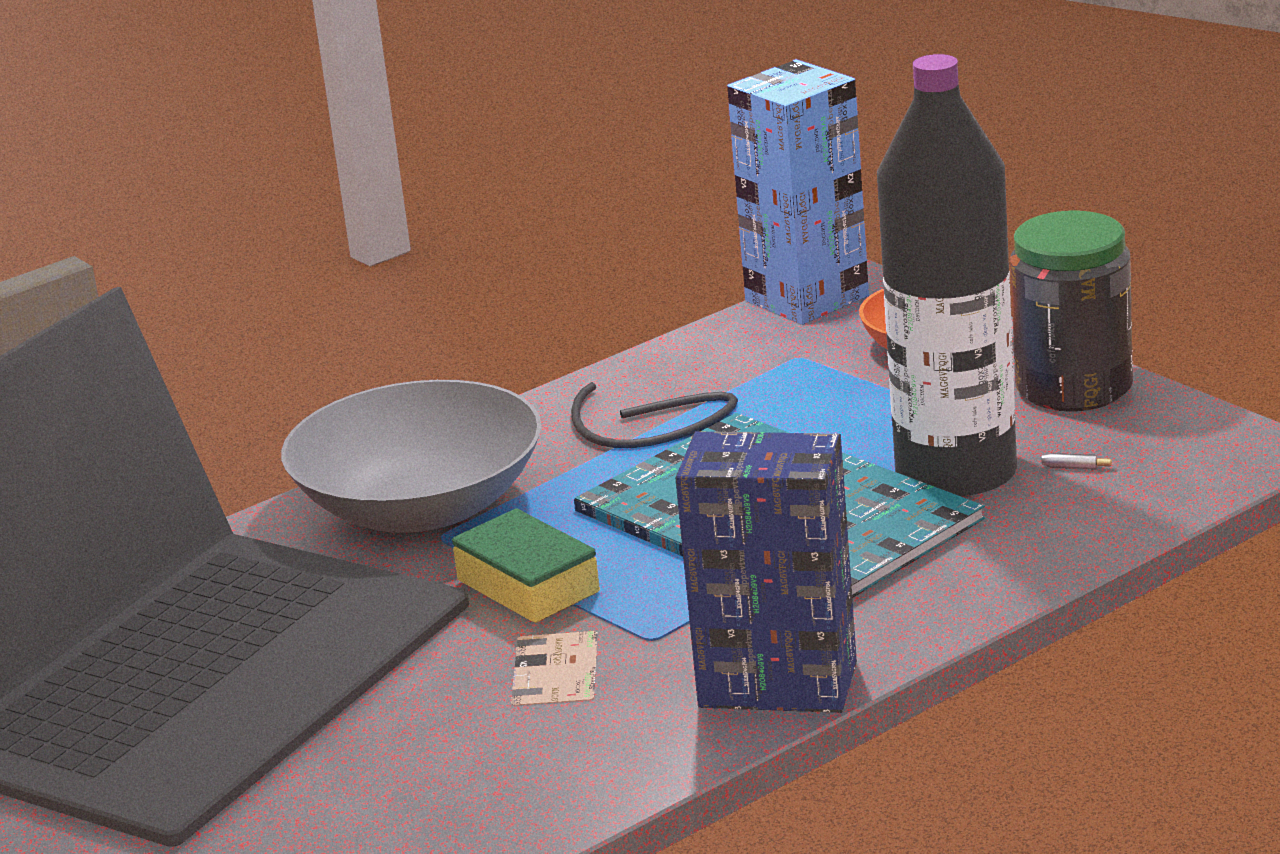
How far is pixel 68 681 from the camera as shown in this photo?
1998 mm

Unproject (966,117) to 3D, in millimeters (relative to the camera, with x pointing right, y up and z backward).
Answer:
(222, 210, -2039)

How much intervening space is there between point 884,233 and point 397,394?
411 millimetres

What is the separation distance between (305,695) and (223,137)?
3.25 m

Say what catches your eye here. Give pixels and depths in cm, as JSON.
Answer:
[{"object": "jar", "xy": [1071, 310], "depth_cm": 219.5}]

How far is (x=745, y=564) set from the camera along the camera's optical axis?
1862 mm

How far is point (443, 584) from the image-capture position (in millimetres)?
2069

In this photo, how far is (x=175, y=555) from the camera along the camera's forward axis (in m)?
2.12

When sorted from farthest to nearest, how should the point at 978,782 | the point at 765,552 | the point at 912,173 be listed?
the point at 978,782 → the point at 912,173 → the point at 765,552

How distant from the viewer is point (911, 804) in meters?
3.14

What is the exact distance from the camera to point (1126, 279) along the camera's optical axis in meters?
2.21

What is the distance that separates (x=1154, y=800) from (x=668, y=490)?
1.12 metres

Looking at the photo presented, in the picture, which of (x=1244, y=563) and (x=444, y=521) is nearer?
(x=444, y=521)

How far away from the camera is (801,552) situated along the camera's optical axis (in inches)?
72.81

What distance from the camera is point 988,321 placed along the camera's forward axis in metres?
2.08

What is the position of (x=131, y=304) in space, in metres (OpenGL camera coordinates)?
(-0.762, 0.184, -4.498)

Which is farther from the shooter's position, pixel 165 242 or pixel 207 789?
pixel 165 242

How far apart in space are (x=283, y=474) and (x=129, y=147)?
132.6 cm
